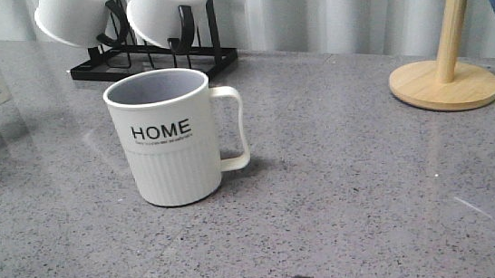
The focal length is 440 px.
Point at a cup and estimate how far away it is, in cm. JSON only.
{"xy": [159, 109], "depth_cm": 31.9}
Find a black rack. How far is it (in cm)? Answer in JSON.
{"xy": [127, 59], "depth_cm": 72.2}
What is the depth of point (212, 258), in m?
0.317
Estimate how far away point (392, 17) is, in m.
0.646
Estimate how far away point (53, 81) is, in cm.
68.5
